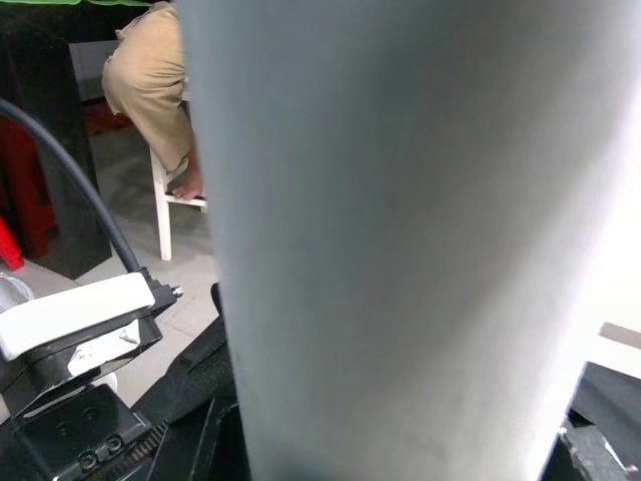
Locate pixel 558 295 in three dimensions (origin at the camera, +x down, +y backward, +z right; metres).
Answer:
(0.007, -0.051, 0.030)

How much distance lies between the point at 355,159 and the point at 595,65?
2.7cm

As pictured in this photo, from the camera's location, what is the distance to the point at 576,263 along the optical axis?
0.164ft

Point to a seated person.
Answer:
(151, 80)

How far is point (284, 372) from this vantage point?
57mm

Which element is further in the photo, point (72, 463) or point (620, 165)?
point (72, 463)

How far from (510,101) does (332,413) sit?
0.149ft

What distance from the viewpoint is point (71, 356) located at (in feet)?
0.446

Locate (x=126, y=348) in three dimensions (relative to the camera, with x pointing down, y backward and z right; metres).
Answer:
(0.041, -0.148, -0.071)

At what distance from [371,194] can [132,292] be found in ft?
0.434

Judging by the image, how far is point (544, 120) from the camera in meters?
0.044

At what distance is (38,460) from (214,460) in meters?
0.124

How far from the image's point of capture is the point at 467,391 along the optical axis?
5.4 centimetres

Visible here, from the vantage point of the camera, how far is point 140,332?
0.151 metres

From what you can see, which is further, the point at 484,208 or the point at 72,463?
the point at 72,463

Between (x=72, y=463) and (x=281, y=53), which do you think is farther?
(x=72, y=463)

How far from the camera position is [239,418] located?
0.225ft

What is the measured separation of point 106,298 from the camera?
14.6 cm
